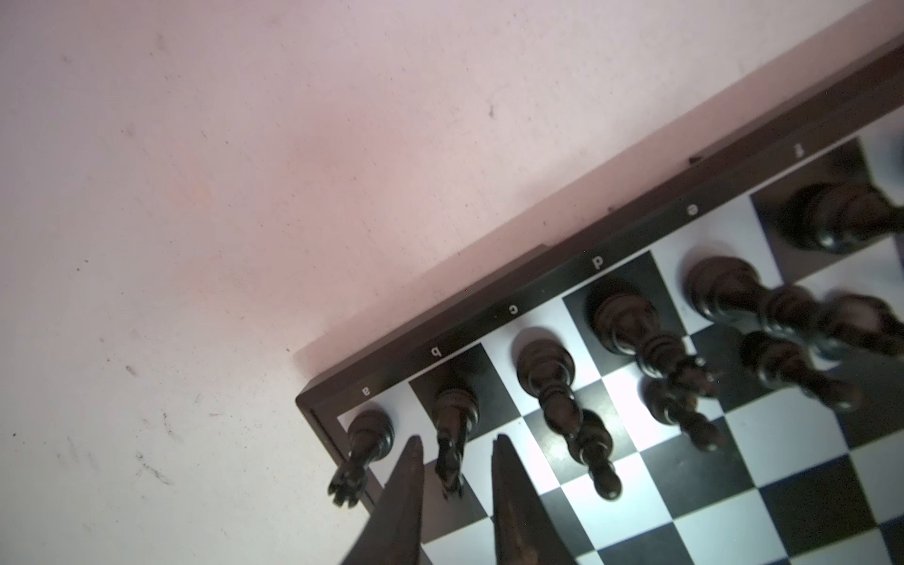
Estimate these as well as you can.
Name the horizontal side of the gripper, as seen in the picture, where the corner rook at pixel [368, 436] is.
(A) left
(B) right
(A)
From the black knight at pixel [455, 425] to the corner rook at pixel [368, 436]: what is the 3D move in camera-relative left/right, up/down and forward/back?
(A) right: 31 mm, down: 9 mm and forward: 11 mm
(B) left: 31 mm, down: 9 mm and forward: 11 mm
(B)
